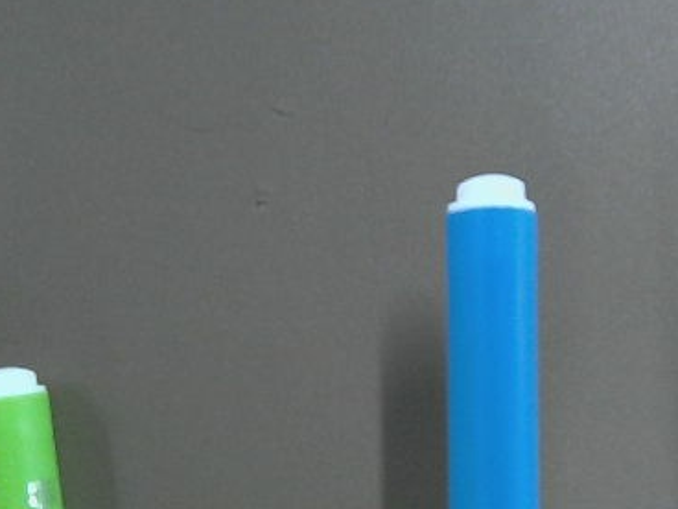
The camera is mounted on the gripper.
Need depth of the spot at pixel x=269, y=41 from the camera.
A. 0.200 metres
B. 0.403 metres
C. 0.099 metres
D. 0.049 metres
A
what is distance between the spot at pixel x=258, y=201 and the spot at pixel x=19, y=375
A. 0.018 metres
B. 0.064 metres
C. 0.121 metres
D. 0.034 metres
B
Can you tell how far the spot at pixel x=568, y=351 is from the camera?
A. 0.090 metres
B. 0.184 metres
B
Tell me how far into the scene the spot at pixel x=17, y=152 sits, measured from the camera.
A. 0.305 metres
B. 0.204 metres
B
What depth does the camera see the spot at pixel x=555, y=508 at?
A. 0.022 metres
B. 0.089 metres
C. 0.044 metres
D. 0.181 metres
D
